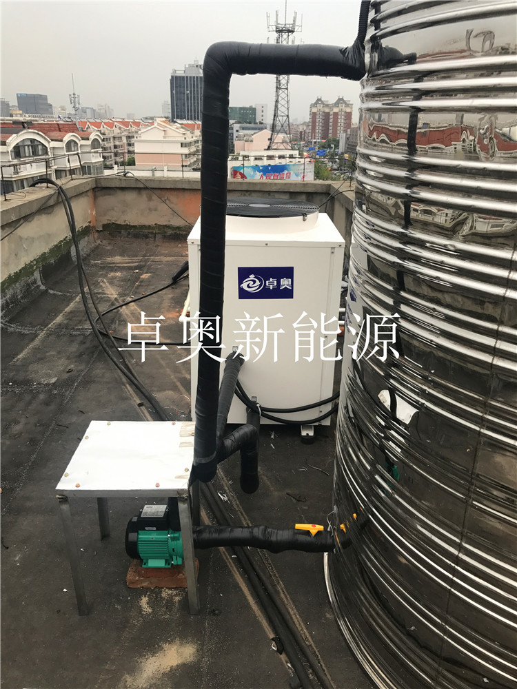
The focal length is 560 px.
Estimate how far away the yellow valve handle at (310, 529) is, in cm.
198.8
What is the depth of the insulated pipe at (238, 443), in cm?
204.6
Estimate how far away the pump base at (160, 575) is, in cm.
199.5
